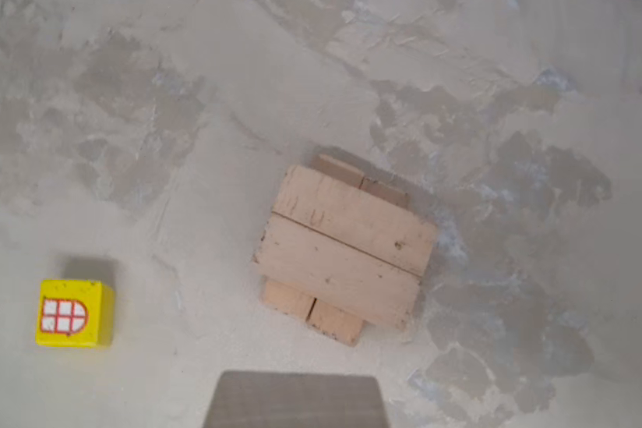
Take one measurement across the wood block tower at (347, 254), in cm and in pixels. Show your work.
True size: about 7.3 cm
Opposite edges: (268, 222), (419, 283)
Apparent size = sqrt((419 - 268)^2 + (283 - 222)^2) = 163 px
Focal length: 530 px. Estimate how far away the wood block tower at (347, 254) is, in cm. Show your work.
Depth = focal length * true size / apparent size = 530 * 7.3 / 163 = 23.7 cm
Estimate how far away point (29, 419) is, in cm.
25.6
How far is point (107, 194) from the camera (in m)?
0.273
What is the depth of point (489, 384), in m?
0.258
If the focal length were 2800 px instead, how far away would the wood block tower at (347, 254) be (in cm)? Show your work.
Depth = focal length * true size / apparent size = 2800 * 7.3 / 163 = 125.4 cm
